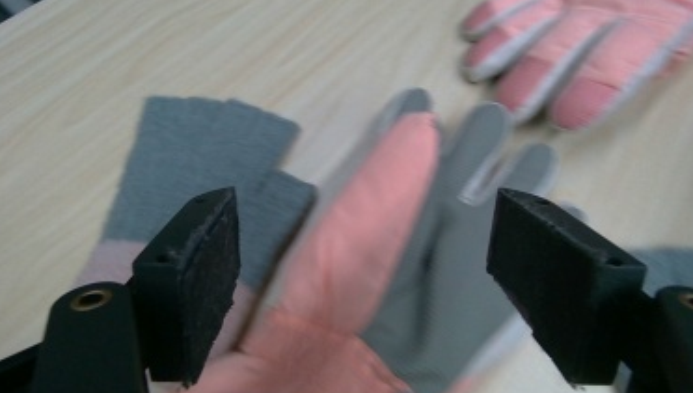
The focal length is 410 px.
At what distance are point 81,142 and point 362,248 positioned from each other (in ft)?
0.62

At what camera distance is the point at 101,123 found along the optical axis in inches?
9.51

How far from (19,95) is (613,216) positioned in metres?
0.36

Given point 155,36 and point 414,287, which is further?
point 155,36

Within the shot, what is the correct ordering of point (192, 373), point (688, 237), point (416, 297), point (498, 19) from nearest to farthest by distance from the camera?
point (192, 373), point (416, 297), point (688, 237), point (498, 19)

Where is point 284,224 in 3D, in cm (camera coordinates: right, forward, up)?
(-3.3, 21.1, -1.5)

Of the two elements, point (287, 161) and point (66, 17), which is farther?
point (66, 17)

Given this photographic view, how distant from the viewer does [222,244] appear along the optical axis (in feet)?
0.29

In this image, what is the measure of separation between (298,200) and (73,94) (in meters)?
0.17

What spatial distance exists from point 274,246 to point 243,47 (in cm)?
14.7

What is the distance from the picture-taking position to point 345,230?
166 mm

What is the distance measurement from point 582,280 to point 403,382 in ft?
0.31

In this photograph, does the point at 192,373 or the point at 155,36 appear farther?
the point at 155,36

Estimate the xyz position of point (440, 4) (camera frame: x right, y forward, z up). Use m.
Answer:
(0.068, 0.294, 0.140)

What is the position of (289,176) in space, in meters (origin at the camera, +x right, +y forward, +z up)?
(-0.032, 0.224, 0.011)

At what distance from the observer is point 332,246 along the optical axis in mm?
164

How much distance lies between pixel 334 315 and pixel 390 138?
0.08m

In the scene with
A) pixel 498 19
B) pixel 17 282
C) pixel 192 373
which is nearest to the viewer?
pixel 192 373

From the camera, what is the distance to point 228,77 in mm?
259

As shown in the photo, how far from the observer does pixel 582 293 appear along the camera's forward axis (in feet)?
0.24

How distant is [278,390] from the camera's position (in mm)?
153

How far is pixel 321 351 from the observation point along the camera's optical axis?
6.10 inches

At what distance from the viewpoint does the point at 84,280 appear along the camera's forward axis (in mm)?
201
